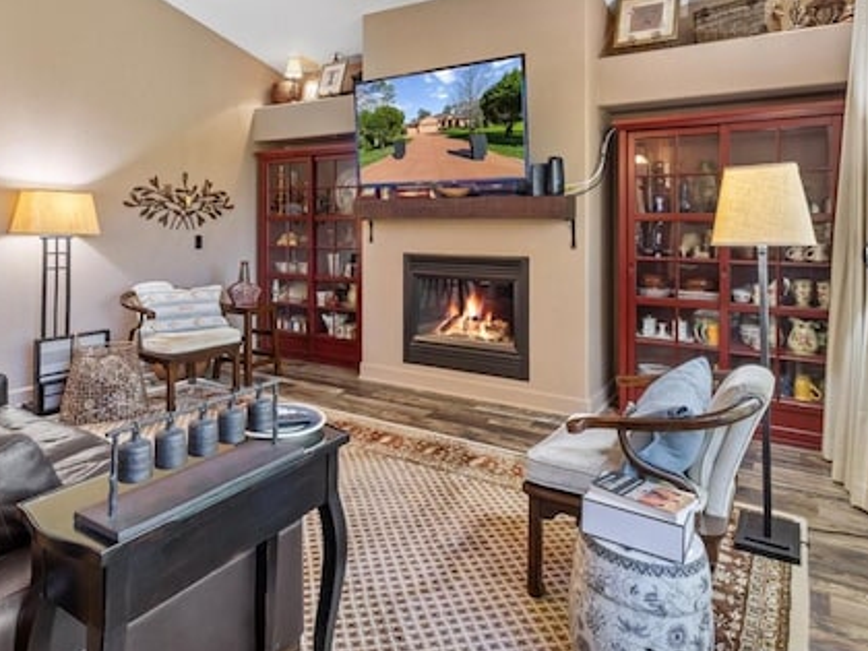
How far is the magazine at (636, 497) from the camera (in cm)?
173.4
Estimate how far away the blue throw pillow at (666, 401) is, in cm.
194.3
